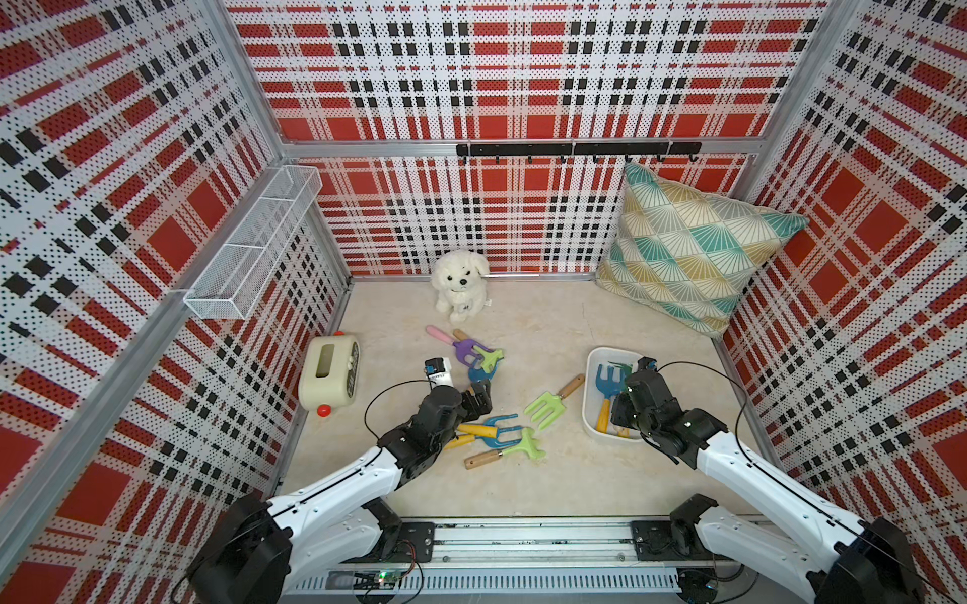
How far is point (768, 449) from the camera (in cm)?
92.2
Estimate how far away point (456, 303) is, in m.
1.069
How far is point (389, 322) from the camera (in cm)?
112.7
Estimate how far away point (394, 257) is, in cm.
124.6
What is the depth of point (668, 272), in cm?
97.9
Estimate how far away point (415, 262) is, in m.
1.262
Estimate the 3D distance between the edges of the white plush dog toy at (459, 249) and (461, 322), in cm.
22.4
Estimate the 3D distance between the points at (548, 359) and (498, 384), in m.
0.163
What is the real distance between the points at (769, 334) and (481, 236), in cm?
84.4
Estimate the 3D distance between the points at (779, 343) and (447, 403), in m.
0.820
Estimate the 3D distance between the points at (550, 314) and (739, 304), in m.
0.537
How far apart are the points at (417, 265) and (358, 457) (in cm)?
80.6
